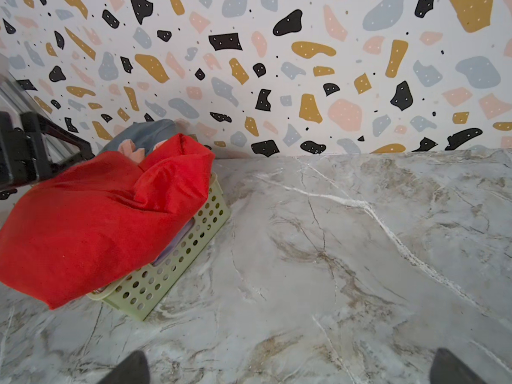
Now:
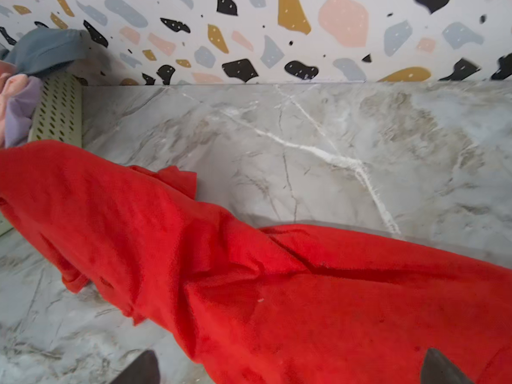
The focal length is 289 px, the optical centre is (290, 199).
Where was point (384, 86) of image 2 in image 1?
[375, 155]
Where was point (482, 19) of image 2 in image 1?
[433, 114]
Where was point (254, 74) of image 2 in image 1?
[276, 151]
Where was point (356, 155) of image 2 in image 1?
[363, 198]
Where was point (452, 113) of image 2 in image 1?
[424, 170]
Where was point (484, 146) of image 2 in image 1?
[448, 188]
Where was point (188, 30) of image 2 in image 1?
[229, 120]
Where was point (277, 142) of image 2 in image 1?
[302, 193]
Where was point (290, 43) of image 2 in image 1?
[307, 129]
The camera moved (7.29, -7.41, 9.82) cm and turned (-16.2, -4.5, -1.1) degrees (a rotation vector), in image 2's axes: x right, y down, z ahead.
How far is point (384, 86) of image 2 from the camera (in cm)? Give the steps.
In image 1: (375, 155)
Lens distortion: small, but non-square pixels can throw off triangulation
Depth by eye ≈ 33.6 cm
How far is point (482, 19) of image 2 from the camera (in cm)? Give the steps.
In image 1: (433, 114)
Lens distortion: small, but non-square pixels can throw off triangulation
Depth by eye ≈ 27.7 cm
